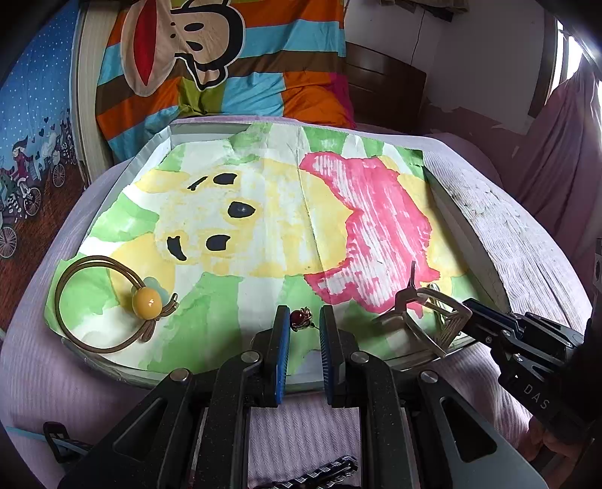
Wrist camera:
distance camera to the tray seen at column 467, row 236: 22.2 cm
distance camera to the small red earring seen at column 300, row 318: 12.8 cm
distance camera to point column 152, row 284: 10.9 cm
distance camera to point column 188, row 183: 19.2 cm
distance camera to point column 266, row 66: 83.1 cm
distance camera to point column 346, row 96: 105.7 cm
